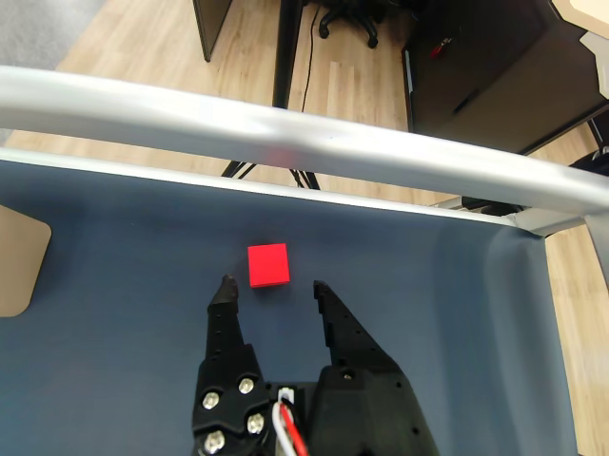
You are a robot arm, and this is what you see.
Input: Let me know the depth of pixel x=253, y=238. (in centimetres) Answer in JSON.
Output: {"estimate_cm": 20.4}
Input: i need the depth for pixel x=262, y=210
(in centimetres) Answer in JSON.
Output: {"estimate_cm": 21.2}
Input: depth of the silver rail seen at x=285, y=123
(in centimetres) Answer in JSON.
Output: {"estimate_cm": 11.9}
Input: What's nearer the camera in this picture, pixel x=325, y=402 or pixel x=290, y=294? Answer in JSON.
Output: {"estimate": "pixel x=325, y=402"}
Input: Which object, pixel x=436, y=244 or pixel x=313, y=356, has more distance to the camera? Answer in JSON.
Output: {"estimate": "pixel x=436, y=244"}
Input: Measure the silver rail seen at x=285, y=123 to pixel x=290, y=294, straight line. (in centimetres) Answer in JSON.
Output: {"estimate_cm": 13.5}
Input: What's the depth to pixel x=433, y=275? (in centimetres) Answer in JSON.
Output: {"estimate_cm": 22.4}
